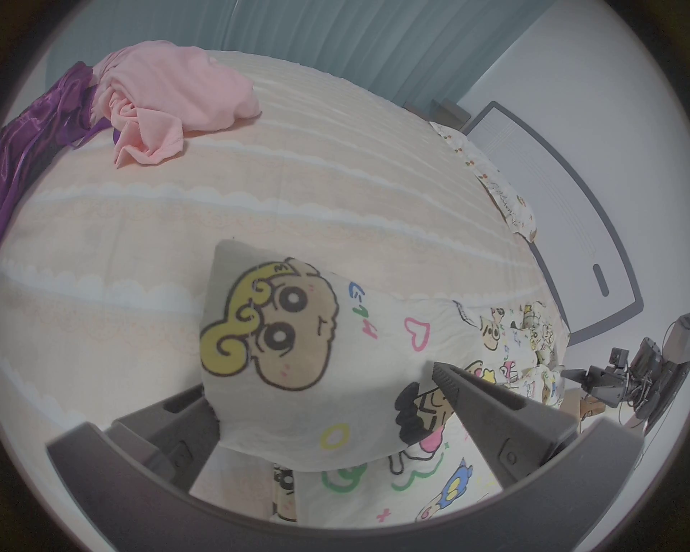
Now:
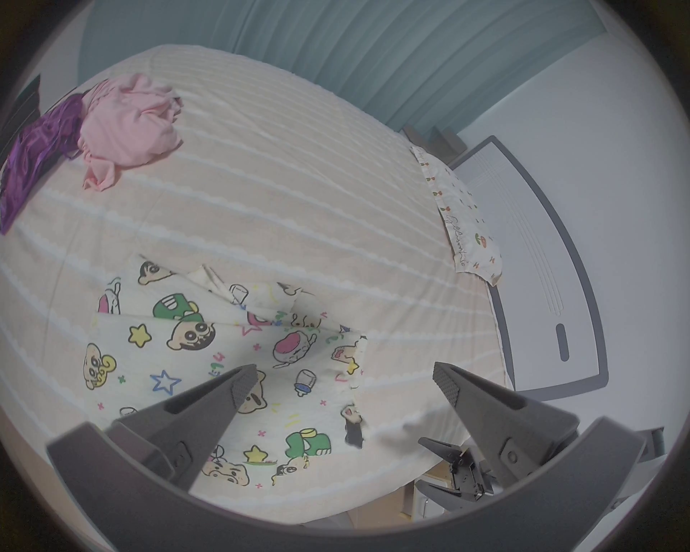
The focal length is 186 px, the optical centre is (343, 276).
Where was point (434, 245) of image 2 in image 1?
[493, 211]
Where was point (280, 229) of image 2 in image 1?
[426, 205]
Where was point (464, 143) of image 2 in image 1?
[466, 111]
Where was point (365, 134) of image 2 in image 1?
[396, 114]
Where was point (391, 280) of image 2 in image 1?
[495, 245]
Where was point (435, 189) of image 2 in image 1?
[466, 160]
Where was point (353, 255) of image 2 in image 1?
[472, 226]
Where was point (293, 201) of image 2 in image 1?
[414, 177]
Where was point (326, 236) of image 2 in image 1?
[451, 209]
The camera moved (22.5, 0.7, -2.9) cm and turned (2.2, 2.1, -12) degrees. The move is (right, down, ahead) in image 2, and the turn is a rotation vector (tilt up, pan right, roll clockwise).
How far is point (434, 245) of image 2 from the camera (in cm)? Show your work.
Match in image 1: (493, 211)
Lens distortion: too large to triangulate
Estimated depth ≈ 55.0 cm
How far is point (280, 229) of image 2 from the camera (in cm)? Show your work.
Match in image 1: (426, 205)
Lens distortion: too large to triangulate
Estimated depth ≈ 27.9 cm
